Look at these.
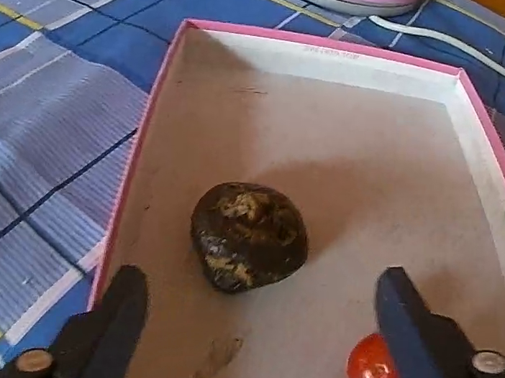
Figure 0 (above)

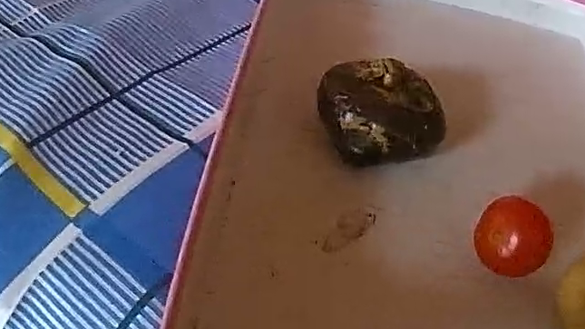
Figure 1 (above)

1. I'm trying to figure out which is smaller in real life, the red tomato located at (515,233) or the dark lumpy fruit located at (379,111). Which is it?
The red tomato
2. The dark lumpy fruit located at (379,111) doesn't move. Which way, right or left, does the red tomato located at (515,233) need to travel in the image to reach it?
Left
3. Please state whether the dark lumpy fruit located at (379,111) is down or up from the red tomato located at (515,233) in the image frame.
Up
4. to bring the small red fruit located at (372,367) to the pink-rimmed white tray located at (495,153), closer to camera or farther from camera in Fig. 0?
Farther
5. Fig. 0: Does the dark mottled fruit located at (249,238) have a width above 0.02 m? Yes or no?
Yes
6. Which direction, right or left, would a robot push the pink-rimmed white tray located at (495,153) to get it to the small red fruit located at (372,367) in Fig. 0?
Left
